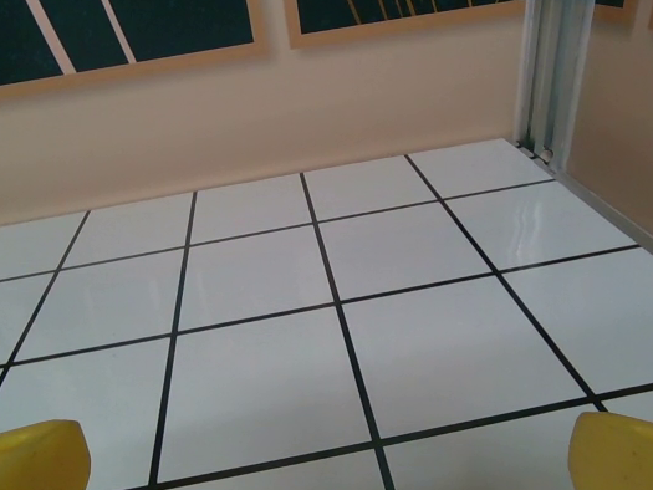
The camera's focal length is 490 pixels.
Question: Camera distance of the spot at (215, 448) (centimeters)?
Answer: Estimated at 22.0 cm.

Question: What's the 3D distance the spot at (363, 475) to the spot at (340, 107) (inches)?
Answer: About 14.1 in, straight-line.

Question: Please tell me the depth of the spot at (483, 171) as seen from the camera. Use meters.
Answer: Approximately 0.421 m.

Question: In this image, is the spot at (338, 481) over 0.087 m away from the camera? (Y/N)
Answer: Y

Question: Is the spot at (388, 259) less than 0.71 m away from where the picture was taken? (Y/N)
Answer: Y

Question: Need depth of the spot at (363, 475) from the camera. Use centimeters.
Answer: Roughly 20.1 cm.

